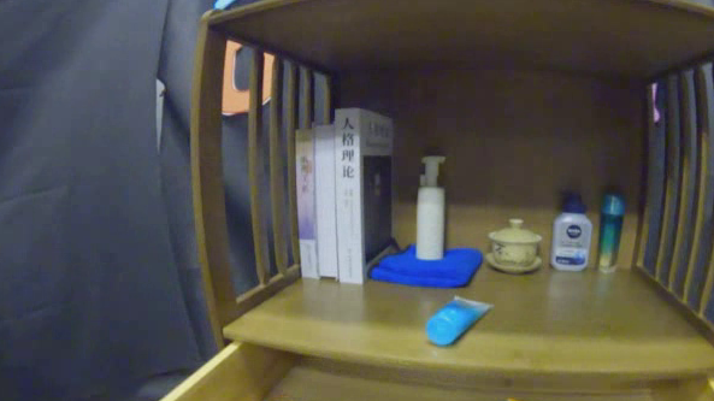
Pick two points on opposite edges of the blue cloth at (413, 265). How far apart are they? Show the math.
True size ~ 14.3 cm
Endpoints: (377, 264), (477, 268)
Size in the image = sqrt((477 - 377)**2 + (268 - 264)**2) = 100 px
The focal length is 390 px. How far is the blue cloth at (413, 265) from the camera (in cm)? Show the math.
Distance = focal length * true size / size in the image = 390 * 14.3 / 100 = 55.8 cm
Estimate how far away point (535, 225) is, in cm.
61.0
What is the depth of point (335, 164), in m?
0.494
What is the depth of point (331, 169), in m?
0.497
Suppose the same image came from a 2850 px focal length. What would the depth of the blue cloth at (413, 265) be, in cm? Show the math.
Distance = focal length * true size / size in the image = 2850 * 14.3 / 100 = 407.6 cm
